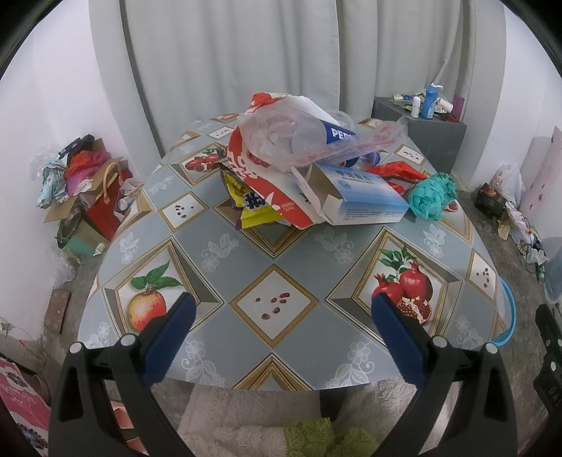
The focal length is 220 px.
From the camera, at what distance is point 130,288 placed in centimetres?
22.3

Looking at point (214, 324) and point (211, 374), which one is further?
point (214, 324)

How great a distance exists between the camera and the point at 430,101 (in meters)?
0.675

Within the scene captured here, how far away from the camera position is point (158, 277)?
0.763 feet

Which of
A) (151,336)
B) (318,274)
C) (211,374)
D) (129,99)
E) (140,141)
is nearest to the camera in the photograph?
(151,336)

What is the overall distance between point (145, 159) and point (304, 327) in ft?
4.391

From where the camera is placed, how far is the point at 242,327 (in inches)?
7.64

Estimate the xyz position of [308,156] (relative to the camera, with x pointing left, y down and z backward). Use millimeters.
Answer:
(-29, -84, -216)

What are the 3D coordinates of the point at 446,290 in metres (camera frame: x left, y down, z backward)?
(-0.193, 0.063, -0.192)

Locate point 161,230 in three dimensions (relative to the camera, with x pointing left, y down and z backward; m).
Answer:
(0.175, -0.010, -0.285)

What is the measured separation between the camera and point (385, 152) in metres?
0.381

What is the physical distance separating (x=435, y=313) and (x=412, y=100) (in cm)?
109.6

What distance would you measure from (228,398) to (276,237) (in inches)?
8.04

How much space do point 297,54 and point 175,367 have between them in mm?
1285

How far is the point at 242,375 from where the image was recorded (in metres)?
0.163

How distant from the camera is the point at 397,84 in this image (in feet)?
2.913

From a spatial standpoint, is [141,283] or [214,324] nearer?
[214,324]

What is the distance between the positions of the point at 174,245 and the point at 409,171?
36.2 centimetres

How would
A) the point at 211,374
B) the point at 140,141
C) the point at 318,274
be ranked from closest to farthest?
the point at 211,374, the point at 318,274, the point at 140,141

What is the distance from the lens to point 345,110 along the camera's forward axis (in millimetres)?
1009

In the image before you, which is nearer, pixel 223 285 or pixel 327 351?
pixel 327 351

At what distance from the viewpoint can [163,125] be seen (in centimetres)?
104.6

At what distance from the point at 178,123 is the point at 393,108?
119.6 cm
